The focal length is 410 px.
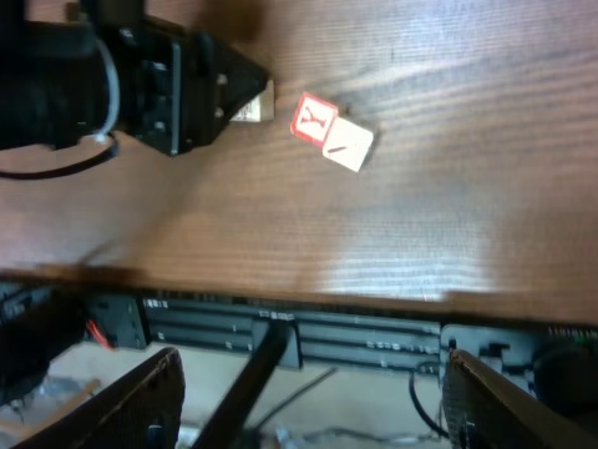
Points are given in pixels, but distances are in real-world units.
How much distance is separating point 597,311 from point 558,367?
87mm

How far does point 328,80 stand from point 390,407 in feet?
1.026

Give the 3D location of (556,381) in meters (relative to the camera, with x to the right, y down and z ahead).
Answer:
(0.152, 0.092, 0.232)

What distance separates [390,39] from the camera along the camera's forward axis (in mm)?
292

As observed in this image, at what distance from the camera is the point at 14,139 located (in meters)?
0.183

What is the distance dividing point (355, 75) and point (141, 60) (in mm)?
158

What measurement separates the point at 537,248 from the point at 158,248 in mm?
354

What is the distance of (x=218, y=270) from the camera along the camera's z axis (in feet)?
1.354

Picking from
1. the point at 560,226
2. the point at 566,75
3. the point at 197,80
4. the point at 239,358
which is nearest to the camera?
the point at 197,80

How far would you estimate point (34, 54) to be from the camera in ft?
0.587

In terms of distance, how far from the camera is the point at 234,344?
413mm

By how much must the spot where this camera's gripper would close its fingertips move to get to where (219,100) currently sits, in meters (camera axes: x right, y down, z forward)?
(-0.053, -0.114, 0.166)

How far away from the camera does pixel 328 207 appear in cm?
35.2

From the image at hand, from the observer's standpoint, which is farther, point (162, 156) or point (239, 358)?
point (239, 358)

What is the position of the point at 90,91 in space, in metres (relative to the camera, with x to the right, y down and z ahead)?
(-0.102, -0.065, 0.199)

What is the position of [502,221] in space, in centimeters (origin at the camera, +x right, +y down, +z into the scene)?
(15.9, -0.2, 30.8)

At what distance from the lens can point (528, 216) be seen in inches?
11.85

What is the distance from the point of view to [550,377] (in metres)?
0.246

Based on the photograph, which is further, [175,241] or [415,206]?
[175,241]

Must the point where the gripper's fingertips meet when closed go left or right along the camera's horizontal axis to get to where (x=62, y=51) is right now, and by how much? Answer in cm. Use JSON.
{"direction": "left", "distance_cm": 11.2}

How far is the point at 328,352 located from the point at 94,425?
1.101 feet

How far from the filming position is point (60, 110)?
0.190m

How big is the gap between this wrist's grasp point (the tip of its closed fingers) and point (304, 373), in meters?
0.344

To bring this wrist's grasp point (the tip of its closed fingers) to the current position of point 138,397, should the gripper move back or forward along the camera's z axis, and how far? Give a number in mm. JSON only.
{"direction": "back", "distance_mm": 22}

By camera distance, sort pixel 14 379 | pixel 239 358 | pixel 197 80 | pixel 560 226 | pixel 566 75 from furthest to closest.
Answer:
1. pixel 239 358
2. pixel 14 379
3. pixel 560 226
4. pixel 566 75
5. pixel 197 80

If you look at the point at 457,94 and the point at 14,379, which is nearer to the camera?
the point at 457,94

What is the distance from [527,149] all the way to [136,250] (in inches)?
15.03
